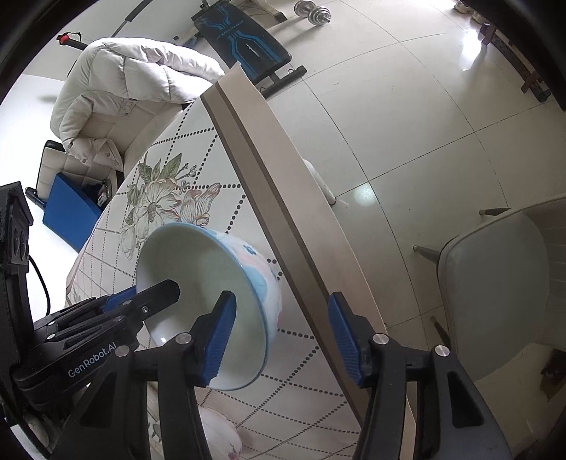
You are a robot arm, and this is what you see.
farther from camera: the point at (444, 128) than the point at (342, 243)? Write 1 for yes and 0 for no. 1
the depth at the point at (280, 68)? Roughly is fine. 84 cm
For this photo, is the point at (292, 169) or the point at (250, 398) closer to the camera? the point at (292, 169)
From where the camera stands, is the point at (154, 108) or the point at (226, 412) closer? the point at (226, 412)
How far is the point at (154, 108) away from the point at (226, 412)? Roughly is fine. 87 cm
